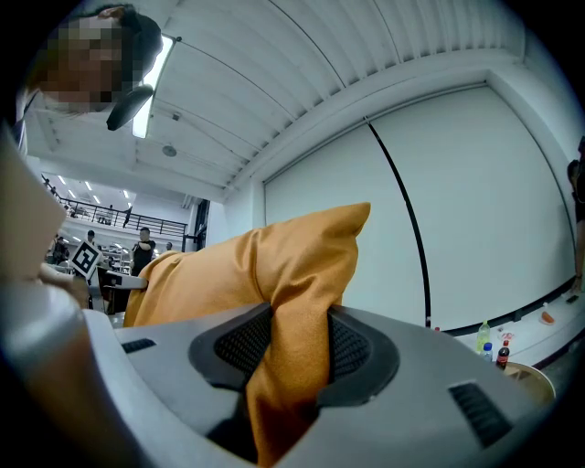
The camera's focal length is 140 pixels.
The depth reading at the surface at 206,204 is 564 cm.
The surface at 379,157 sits 106 cm from the camera.
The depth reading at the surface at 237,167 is 220 cm.
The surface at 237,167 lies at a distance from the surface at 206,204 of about 461 cm.
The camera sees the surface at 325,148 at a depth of 149 cm.
